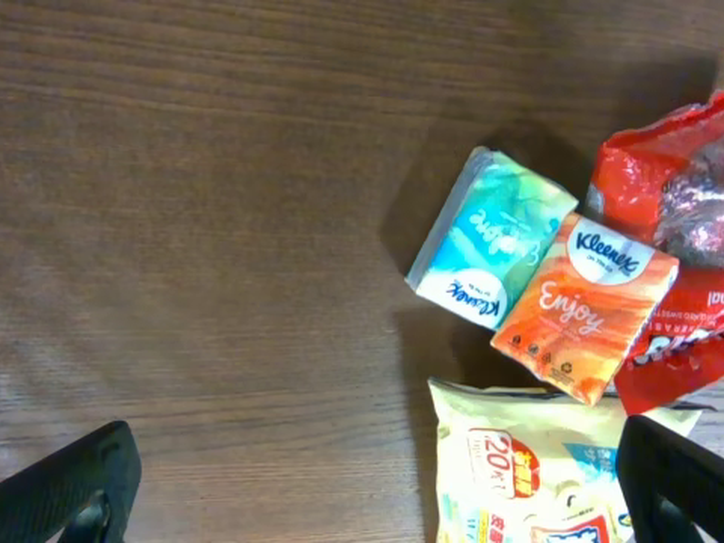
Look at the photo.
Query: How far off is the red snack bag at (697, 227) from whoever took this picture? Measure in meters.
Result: 0.220m from the camera.
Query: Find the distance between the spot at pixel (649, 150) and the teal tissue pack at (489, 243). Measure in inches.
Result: About 3.1in apart.
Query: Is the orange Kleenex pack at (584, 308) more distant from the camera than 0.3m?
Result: No
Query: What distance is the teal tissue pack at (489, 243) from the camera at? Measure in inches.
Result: Looks like 8.8in.
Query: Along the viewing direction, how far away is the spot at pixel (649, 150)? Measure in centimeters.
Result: 20.2cm.
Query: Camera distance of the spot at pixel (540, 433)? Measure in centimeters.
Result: Approximately 22.9cm.
